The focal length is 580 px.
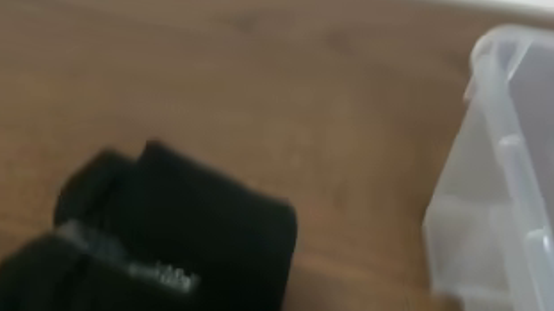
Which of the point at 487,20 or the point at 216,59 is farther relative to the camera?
the point at 487,20

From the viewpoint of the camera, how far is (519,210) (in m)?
0.235

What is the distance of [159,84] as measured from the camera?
0.452 m

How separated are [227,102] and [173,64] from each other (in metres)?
0.059

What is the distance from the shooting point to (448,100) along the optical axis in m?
0.492

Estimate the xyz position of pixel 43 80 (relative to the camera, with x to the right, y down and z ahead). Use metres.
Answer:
(-0.179, -0.057, 0.434)

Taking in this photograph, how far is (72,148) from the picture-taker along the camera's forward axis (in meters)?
0.393

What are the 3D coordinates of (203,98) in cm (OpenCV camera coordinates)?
(-5.7, -4.4, 44.9)

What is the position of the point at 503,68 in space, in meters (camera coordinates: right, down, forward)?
(0.118, -0.045, 0.315)

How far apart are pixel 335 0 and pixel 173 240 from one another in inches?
13.73

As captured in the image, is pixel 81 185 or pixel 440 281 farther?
pixel 440 281

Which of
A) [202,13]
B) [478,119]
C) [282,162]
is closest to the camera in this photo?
[478,119]

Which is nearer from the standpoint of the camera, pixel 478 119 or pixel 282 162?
pixel 478 119

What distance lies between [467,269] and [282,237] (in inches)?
4.30

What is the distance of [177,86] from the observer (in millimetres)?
453

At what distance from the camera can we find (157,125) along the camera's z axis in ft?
1.382

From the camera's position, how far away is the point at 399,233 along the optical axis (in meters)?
0.389

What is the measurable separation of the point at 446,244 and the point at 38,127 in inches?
11.22

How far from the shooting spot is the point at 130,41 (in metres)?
0.482

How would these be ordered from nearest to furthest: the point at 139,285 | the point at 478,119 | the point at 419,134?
the point at 139,285 → the point at 478,119 → the point at 419,134

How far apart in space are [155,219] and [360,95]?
23.4 centimetres

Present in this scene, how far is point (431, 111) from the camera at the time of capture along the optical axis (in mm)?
480

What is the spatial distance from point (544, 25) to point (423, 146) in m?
0.241
